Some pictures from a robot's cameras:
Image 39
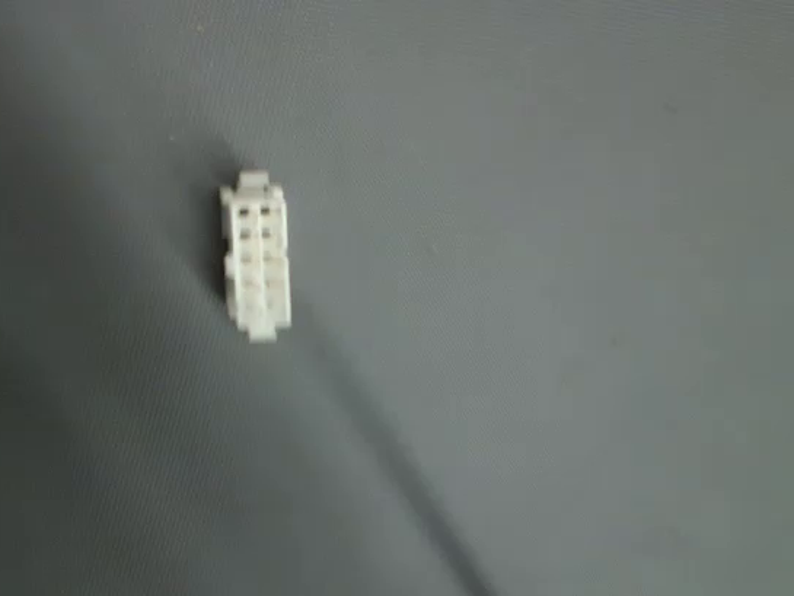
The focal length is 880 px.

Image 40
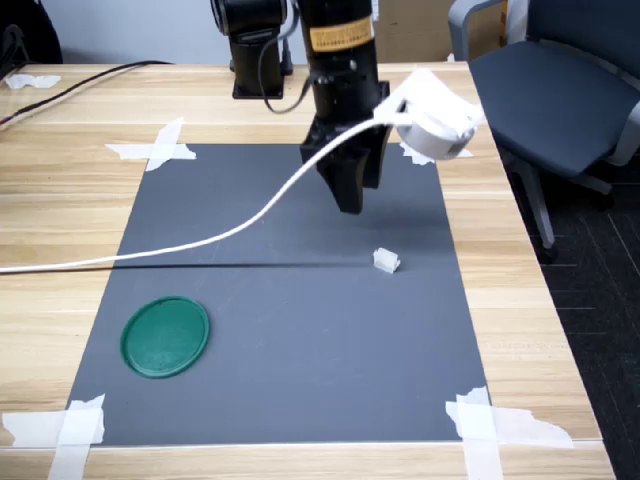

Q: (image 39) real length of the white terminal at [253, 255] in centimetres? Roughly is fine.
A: ~3cm
